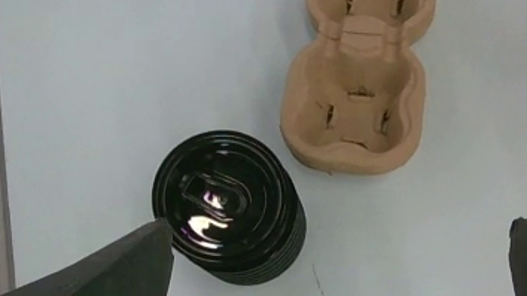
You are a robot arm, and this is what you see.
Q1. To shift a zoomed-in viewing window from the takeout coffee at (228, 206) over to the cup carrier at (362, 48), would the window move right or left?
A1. Right.

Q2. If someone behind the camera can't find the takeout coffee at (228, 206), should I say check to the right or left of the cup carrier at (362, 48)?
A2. Left.

